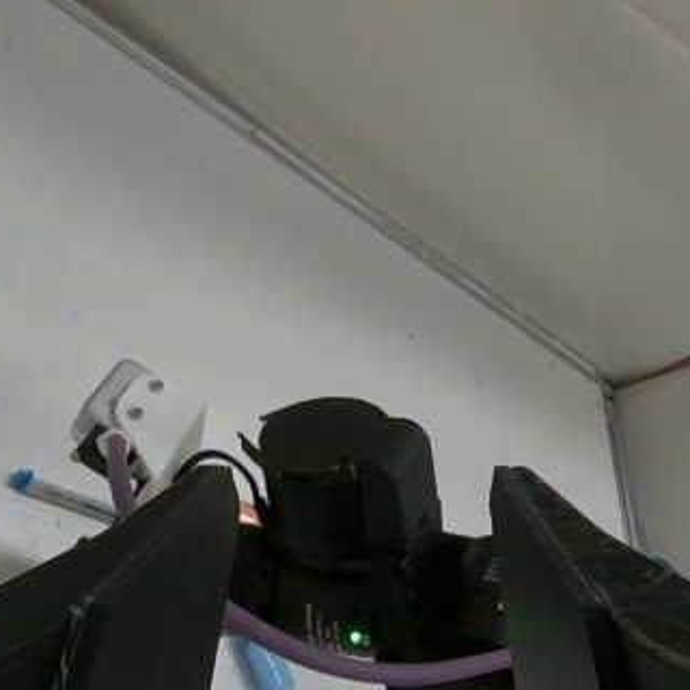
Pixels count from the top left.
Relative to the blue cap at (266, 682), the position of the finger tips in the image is higher.
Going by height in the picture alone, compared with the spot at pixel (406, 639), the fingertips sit higher.
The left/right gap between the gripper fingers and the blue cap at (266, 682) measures 0.08m left.
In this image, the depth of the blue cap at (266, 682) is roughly 0.55m.
